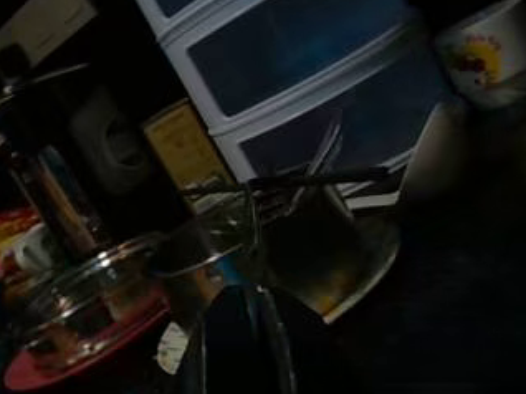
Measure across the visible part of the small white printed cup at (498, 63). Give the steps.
True size ≈ 8.2 cm
Opposite edges: (474, 16), (517, 100)
Apparent size = √((517 - 474)² + (100 - 16)²) = 94 px
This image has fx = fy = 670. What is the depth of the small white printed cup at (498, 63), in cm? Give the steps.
Depth = focal length · true size / apparent size = 670 · 8.2 / 94 = 58.4 cm
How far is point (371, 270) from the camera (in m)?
0.392
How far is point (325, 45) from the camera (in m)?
0.567
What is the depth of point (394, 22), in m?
0.563
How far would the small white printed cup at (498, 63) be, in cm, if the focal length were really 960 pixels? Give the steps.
Depth = focal length · true size / apparent size = 960 · 8.2 / 94 = 83.7 cm
